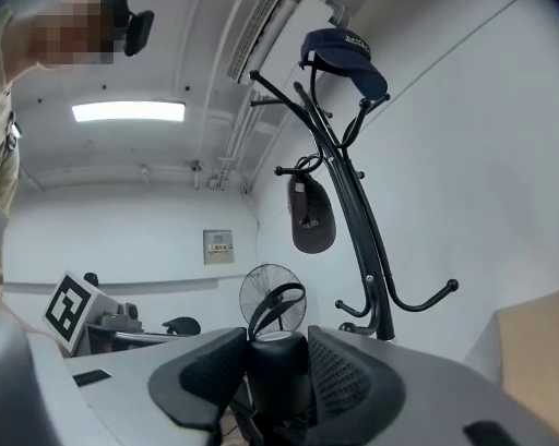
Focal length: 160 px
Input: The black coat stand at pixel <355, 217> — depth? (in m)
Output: 0.294 meters
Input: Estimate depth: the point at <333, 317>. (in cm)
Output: 131.9 centimeters
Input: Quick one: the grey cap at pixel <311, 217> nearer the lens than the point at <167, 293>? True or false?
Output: True
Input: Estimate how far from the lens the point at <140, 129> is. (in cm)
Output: 173.5 centimeters
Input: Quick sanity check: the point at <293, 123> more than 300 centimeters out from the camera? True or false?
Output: False
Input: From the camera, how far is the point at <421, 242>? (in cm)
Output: 80.6 centimeters
